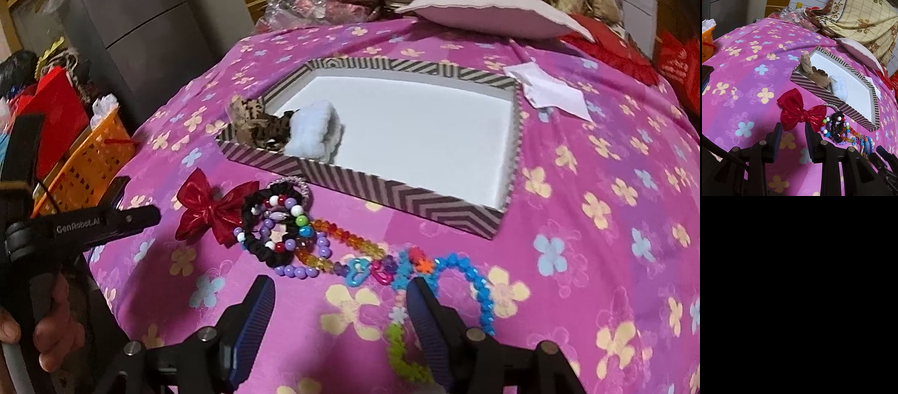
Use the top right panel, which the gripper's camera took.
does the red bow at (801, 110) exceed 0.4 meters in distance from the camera No
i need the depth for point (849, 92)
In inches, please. 11.9 inches
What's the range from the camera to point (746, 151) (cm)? 6.4 centimeters
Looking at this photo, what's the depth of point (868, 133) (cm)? 23.5 centimeters
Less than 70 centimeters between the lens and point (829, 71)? Yes
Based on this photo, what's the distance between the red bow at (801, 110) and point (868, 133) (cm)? 25.6 centimeters
